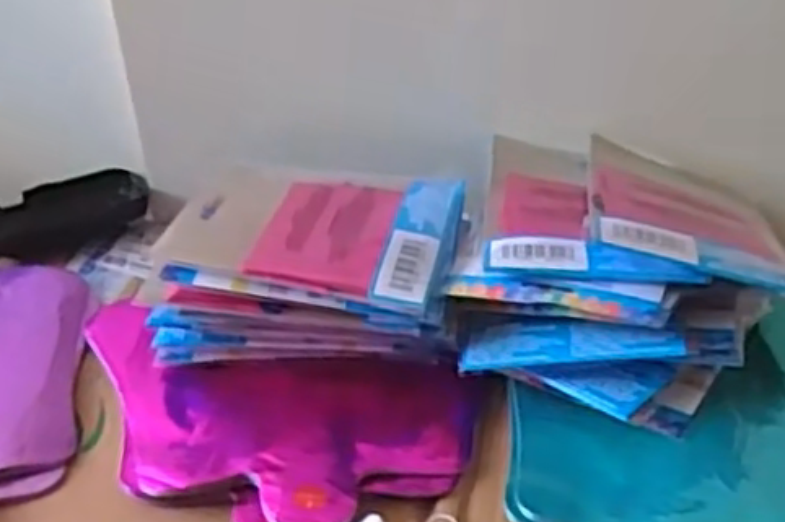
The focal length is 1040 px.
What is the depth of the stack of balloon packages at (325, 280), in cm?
58.3
